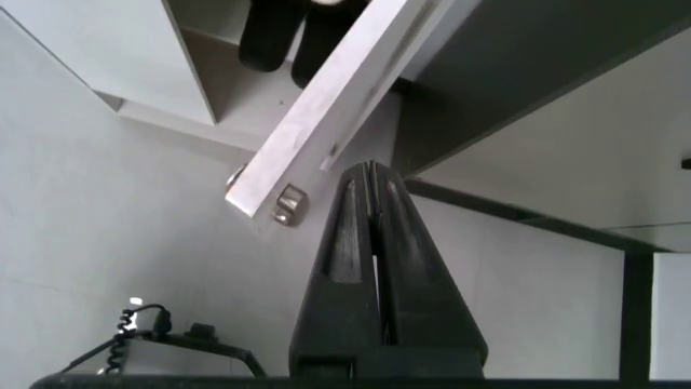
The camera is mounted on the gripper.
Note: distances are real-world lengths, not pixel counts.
point-to-point distance the point at (248, 31)–the point at (85, 98)	0.503 m
line length the point at (234, 231) to the point at (245, 15)	0.451 m
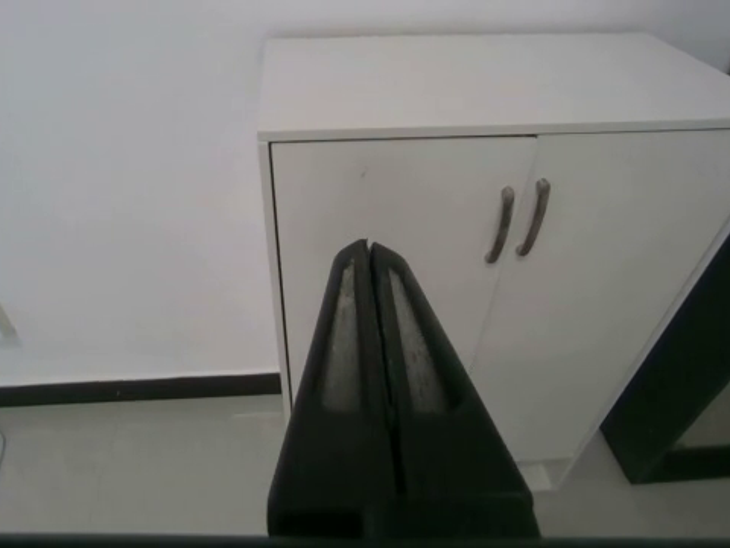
point-to-point distance the point at (595, 442)–the handles at pixel (536, 218)	0.708 m
line length the point at (631, 302) to the point at (586, 471)	0.518 m
